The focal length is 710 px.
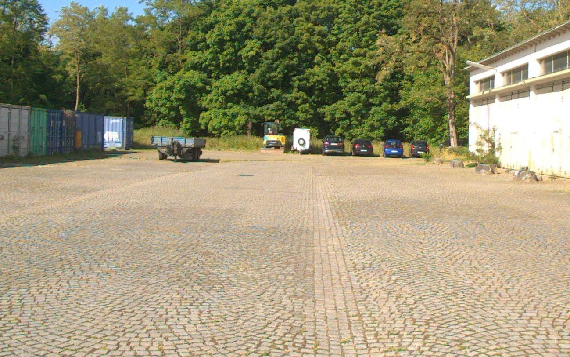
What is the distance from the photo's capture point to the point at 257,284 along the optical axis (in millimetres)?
7620

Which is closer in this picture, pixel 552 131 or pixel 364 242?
pixel 364 242

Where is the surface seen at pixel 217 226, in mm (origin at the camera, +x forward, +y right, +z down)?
(12144, -1137, 772)

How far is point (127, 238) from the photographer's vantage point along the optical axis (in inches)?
412

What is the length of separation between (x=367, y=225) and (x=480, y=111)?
1191 inches

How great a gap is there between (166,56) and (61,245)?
231 feet

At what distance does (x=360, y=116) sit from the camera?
7568 centimetres

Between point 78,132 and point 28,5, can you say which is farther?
point 28,5

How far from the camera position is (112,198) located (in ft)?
57.4

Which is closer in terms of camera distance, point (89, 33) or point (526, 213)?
point (526, 213)

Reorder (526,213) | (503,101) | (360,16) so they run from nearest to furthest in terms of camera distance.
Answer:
(526,213) < (503,101) < (360,16)

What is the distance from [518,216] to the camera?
13.4m

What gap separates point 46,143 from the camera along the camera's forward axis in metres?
39.7

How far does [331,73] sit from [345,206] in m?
59.3

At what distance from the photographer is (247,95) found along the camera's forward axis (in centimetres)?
7254

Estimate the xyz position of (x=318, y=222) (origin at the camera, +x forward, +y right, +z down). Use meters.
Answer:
(13.47, 0.64, 0.78)

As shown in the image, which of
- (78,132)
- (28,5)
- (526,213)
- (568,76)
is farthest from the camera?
(28,5)

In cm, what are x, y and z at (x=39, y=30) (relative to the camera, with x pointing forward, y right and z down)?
(7293, -2488, -1429)

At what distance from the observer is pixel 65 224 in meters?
12.1

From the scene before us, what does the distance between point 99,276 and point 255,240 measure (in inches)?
133

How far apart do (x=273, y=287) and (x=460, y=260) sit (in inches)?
105

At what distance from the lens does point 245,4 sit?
73698 mm

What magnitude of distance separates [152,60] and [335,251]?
71.3m
